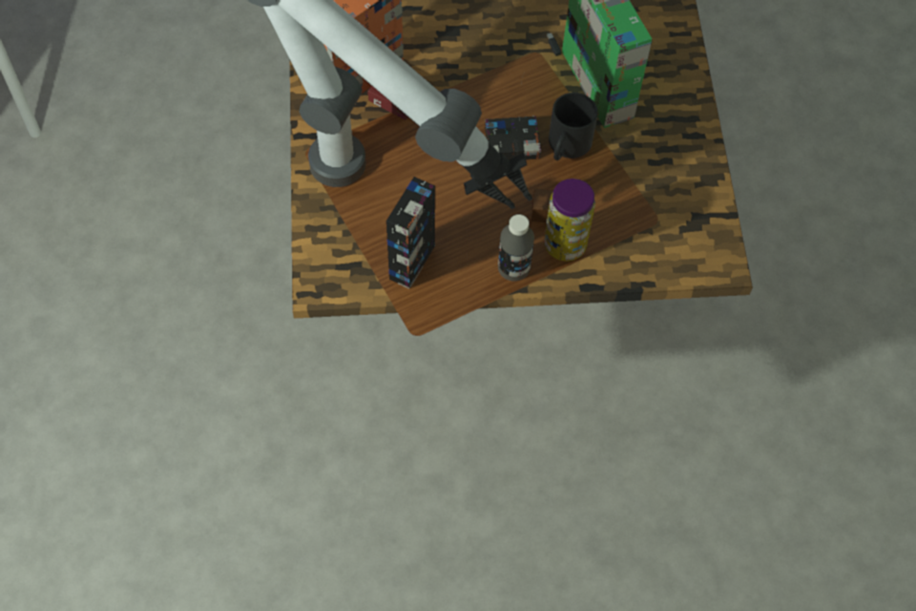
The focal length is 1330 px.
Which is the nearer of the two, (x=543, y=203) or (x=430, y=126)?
(x=430, y=126)

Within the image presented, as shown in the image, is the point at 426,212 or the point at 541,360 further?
the point at 541,360

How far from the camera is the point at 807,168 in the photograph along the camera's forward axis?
333.5cm

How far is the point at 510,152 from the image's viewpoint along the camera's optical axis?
229.4 cm

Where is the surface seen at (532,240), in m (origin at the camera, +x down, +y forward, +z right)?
(-0.105, 2.127, 0.120)

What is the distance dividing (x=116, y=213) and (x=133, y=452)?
2.079 ft

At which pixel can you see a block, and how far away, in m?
[541,204], 2.228 m

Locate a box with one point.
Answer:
[607, 54]

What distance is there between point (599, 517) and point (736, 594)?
0.327 m

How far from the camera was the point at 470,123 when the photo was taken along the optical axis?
197.7 centimetres

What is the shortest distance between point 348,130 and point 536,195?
332mm

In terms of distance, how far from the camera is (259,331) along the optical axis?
10.133ft

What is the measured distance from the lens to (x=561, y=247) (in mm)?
2184

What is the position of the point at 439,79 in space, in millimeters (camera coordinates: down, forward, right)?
(-408, 2400, -34)

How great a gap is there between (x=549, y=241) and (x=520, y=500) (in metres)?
0.887

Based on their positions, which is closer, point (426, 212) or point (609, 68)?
point (426, 212)

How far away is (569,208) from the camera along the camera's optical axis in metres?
2.096

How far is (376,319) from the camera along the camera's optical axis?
3.110 meters

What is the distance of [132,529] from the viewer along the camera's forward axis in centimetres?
285.8
